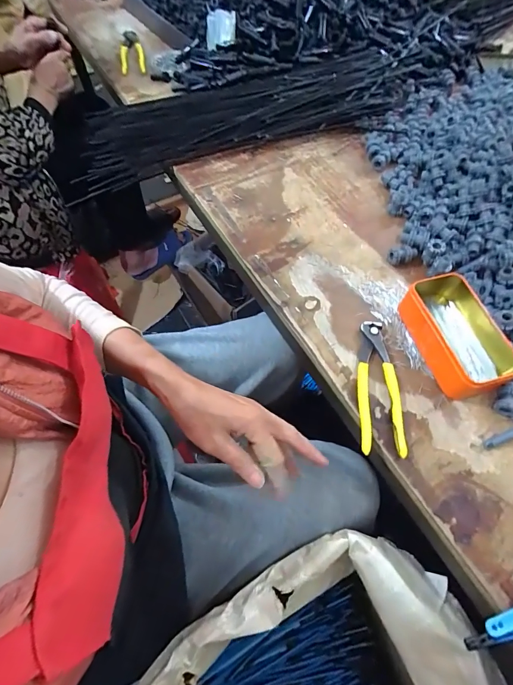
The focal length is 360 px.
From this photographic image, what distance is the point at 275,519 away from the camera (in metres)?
0.420

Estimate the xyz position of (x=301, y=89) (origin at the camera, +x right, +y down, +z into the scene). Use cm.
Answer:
(8.3, -46.6, 65.7)

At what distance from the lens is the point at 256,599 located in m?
0.371

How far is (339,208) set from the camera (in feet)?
1.891

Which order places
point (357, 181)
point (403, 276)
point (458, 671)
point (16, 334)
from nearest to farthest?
point (16, 334)
point (458, 671)
point (403, 276)
point (357, 181)

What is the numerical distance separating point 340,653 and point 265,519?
0.332m

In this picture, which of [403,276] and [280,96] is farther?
[280,96]

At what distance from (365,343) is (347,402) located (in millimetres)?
83

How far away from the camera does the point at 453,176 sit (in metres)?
0.551

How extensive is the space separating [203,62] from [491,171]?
59.8cm

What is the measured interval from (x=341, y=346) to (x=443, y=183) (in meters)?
0.325

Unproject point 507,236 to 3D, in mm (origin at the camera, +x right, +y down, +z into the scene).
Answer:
(333, -140, 471)

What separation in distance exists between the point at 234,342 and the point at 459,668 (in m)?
0.425

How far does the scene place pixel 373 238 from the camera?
53.9 cm

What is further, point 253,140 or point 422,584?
point 253,140

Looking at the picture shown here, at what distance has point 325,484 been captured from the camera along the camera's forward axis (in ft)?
1.401

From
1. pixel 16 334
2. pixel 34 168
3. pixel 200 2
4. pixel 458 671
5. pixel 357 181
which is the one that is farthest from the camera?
pixel 200 2

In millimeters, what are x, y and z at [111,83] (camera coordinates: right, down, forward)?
(-298, -531, 730)

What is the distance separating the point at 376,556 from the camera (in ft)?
1.251

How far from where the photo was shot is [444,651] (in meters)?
0.350

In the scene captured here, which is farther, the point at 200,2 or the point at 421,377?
the point at 200,2

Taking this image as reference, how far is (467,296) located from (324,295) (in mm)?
185

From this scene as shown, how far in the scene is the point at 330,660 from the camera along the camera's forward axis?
55.6 cm
